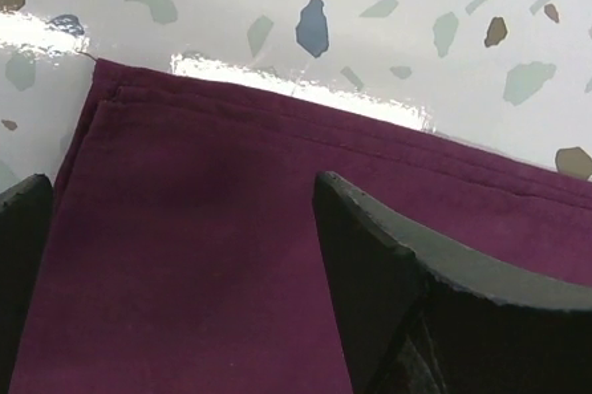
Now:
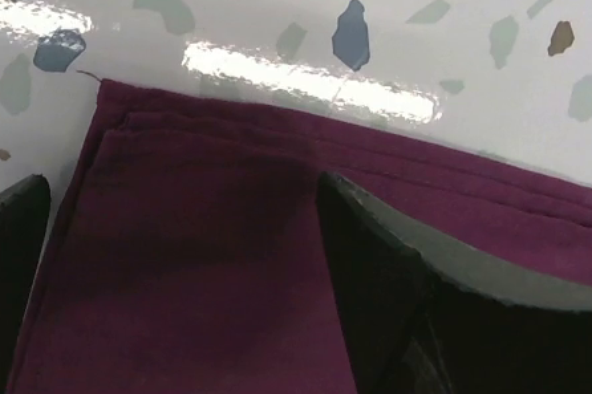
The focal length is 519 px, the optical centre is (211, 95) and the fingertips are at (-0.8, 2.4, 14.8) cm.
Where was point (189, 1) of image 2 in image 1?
out of view
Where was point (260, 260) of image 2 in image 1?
[234, 220]
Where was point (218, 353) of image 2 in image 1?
[196, 303]
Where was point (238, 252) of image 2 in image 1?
[214, 212]
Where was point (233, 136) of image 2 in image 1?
[210, 111]
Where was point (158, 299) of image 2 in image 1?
[144, 253]
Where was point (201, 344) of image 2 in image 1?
[181, 294]
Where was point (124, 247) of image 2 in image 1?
[114, 205]
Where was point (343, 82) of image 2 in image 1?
[305, 67]
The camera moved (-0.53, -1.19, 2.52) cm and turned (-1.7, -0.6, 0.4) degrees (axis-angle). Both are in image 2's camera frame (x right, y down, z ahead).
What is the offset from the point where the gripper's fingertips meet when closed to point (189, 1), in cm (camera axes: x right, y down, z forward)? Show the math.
Match in image 1: out of view, so can't triangulate
Depth by eye ≈ 15.3 cm
Right of the camera = (x - centre x) · depth / focal length = (189 - 211) · 15.3 / 519 = -0.6 cm
Down from the camera = (y - centre y) · depth / focal length = (1 - 95) · 15.3 / 519 = -2.8 cm
From the fingertips = (right, down, depth) - fingertips = (-0.6, -2.8, 15.3) - (-0.8, 2.4, 14.8) = (0.2, -5.2, 0.5) cm
Between the fingers? no
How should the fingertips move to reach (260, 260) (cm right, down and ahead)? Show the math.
Match in image 1: (234, 220)
Lens distortion: small
With the camera's turn undone = (234, 220) rotated by (1.7, 0.6, -0.4) degrees = (240, 204)
Shift in y = 204 - 260 = -56 px
Pixels from centre = 204 - 95 = 109 px
Depth = (focal length · move down - pixels from centre · move ahead) / shift = (519 · (-1.19) - 109 · 2.52) / (-56) = (-617.61 - 274.68) / (-56) = -892.29 / (-56) = 15.9 cm
Right of the camera = (x - centre x) · depth / focal length = (260 - 211) · 15.9 / 519 = 1.5 cm
Down from the camera = (y - centre y) · depth / focal length = (260 - 95) · 15.9 / 519 = 5.1 cm
From the fingertips = (right, down, depth) - fingertips = (1.5, 5.1, 15.9) - (-0.8, 2.4, 14.8) = (2.3, 2.7, 1.1) cm
Between the fingers? no
